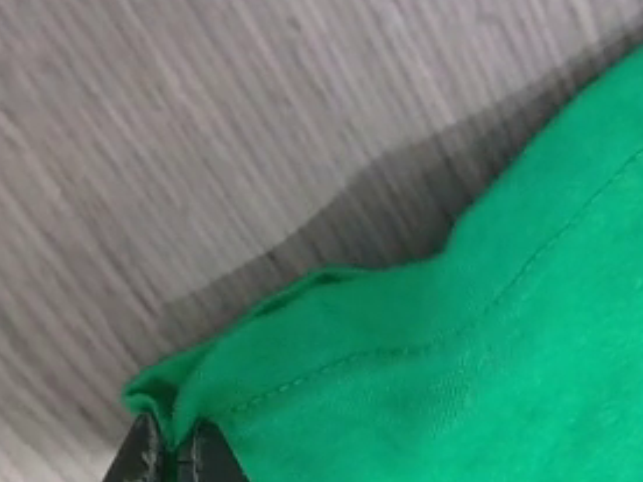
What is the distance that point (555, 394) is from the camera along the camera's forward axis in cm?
16.4

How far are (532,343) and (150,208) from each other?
2.71 inches

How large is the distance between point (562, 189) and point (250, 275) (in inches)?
2.00

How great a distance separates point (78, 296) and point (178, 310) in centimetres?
1.6

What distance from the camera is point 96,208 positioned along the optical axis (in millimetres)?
132

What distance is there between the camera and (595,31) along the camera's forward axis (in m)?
0.147

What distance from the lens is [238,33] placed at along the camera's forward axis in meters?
0.131

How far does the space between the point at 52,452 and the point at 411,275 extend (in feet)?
0.211

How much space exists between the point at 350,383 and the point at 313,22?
0.058 metres

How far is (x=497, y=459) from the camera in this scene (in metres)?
0.166

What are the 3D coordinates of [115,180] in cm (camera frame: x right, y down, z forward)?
(-3.0, -0.9, 13.2)

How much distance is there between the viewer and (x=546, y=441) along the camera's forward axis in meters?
0.168

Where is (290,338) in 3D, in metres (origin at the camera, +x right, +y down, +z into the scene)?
(-0.005, 0.016, 0.145)

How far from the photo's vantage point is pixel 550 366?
16.2 centimetres

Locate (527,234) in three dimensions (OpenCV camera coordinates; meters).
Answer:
(0.032, -0.001, 0.152)

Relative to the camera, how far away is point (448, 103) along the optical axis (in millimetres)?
144

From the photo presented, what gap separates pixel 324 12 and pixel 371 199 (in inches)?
1.14

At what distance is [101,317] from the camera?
137mm
